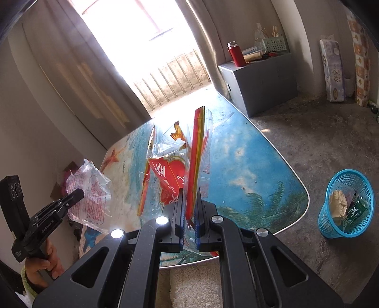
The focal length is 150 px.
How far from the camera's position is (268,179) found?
0.691ft

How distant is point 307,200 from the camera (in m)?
0.153

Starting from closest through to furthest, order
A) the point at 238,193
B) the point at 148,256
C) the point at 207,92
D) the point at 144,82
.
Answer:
the point at 148,256 < the point at 238,193 < the point at 207,92 < the point at 144,82

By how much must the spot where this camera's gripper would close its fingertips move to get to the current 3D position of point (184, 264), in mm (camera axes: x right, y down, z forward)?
(-7, 128, 50)

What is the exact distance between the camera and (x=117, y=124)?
1.203 metres

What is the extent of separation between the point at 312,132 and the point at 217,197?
35.14 inches

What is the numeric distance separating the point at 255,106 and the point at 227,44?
1.885ft

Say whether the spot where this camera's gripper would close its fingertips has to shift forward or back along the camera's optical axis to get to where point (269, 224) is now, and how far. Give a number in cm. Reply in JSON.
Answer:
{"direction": "forward", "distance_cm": 3.7}

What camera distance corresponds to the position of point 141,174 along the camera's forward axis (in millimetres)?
382

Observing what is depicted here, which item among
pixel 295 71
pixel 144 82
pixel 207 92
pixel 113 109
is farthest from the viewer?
pixel 144 82

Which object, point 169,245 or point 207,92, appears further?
point 207,92

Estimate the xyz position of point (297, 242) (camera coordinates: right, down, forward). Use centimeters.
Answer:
(46.4, 36.3, 40.1)

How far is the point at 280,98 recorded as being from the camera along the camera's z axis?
0.939m

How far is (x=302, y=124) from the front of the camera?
2.461 ft

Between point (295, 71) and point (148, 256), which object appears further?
point (295, 71)

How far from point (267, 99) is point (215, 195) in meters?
1.043

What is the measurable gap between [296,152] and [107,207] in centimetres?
89.9

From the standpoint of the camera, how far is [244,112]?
3.657ft

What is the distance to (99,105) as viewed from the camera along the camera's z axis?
1078 mm

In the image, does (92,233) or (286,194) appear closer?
(286,194)

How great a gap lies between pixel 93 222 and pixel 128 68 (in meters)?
2.302

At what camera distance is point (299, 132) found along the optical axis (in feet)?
2.407

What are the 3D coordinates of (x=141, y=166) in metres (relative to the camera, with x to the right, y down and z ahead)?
(-0.138, 0.027, 0.410)

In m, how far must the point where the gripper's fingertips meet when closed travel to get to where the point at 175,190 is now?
0.018

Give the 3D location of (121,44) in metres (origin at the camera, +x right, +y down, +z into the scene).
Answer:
(-0.973, -1.640, 1.497)

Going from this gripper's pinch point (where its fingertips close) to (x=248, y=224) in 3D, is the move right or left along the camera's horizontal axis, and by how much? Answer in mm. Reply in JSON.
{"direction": "right", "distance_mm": 86}

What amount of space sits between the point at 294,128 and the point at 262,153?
0.798m
